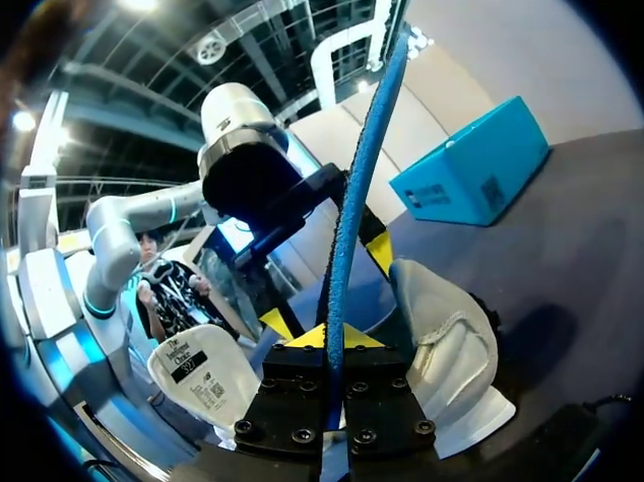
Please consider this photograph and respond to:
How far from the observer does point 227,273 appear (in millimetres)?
2344

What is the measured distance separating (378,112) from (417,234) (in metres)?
0.469

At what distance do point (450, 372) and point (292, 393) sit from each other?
70 millimetres

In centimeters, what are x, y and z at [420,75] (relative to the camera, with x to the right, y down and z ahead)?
(98.5, -175.4, 156.4)

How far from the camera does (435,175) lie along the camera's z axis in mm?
328

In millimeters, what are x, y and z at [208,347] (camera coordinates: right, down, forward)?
(-84, 76, 126)

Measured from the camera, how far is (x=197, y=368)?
0.375 ft

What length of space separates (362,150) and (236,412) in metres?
0.181

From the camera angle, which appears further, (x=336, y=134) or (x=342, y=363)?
(x=336, y=134)

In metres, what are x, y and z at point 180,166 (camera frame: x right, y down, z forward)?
(-3.686, -1.921, 4.413)

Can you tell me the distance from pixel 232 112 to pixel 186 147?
5.349 metres

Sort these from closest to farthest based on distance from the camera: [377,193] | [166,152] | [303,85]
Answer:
[377,193]
[166,152]
[303,85]

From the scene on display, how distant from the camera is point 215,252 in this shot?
2325mm

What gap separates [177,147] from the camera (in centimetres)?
377.4

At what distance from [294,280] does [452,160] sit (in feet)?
6.962

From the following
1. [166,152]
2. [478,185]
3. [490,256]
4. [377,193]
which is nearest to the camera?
[490,256]

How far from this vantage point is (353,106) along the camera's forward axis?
6.511 feet

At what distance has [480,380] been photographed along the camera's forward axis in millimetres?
67

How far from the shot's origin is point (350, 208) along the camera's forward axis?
0.073 metres

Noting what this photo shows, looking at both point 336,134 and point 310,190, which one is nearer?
point 310,190

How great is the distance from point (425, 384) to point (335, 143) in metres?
2.096

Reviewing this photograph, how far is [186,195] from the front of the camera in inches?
21.36

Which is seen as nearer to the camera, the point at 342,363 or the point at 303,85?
the point at 342,363
